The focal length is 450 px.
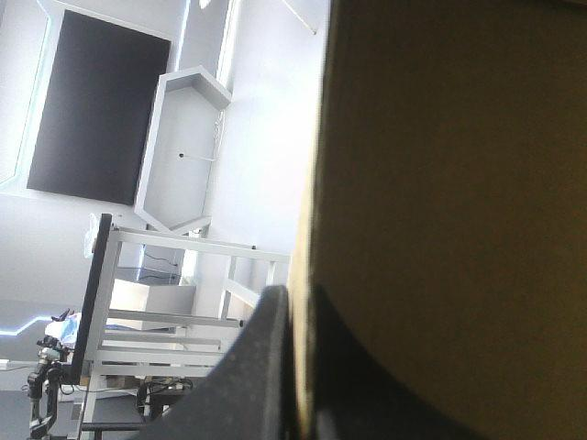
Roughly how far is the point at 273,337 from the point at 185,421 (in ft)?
0.09

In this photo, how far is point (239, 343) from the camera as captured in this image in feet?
0.28

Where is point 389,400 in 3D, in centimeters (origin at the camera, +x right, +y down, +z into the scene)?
(1.5, 3.0, 6.7)

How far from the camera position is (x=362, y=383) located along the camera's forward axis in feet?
0.24

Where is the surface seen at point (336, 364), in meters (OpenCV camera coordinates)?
(0.008, 0.029, 0.079)

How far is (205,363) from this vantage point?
2839 mm

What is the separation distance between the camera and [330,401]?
6.7cm

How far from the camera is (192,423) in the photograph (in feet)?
0.20

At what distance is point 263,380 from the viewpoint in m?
0.07

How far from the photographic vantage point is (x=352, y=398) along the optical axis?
0.07 metres

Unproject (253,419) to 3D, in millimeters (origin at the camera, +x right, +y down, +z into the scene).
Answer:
(-5, 30, 63)

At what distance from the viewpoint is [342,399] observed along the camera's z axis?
0.07 metres

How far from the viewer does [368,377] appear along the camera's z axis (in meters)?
0.07
